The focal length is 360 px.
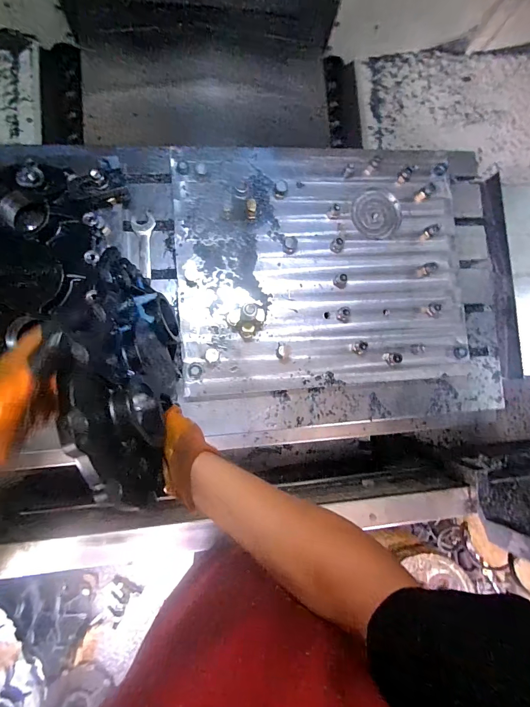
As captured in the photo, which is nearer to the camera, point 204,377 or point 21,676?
point 204,377

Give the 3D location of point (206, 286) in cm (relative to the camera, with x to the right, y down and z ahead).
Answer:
(-11.5, -13.1, 70.3)

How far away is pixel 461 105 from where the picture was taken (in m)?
1.378

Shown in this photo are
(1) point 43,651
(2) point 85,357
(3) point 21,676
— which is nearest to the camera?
(2) point 85,357

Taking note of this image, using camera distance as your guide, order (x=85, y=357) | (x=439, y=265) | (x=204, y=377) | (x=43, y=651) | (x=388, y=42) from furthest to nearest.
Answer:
1. (x=388, y=42)
2. (x=43, y=651)
3. (x=439, y=265)
4. (x=204, y=377)
5. (x=85, y=357)

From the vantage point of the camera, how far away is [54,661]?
4.073 ft

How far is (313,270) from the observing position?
732 mm

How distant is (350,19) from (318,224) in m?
1.072

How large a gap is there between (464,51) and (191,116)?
1085 millimetres

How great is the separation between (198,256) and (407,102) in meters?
1.245

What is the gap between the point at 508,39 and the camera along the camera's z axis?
1.346m

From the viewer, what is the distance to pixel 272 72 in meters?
1.248

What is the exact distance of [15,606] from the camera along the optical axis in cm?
115.0

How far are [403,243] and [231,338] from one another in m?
0.432

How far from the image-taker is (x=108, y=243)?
2.231 ft

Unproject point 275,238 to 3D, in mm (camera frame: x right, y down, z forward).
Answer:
(22, -233, 726)

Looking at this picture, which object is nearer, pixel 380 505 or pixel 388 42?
pixel 380 505

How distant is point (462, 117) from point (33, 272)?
1.578m

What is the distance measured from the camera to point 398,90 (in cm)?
140.0

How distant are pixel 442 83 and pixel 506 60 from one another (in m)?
0.264

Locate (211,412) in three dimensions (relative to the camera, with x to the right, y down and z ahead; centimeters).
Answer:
(-10.6, 11.6, 70.7)

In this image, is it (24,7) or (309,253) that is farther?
(24,7)

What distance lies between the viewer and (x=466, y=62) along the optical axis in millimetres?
1387
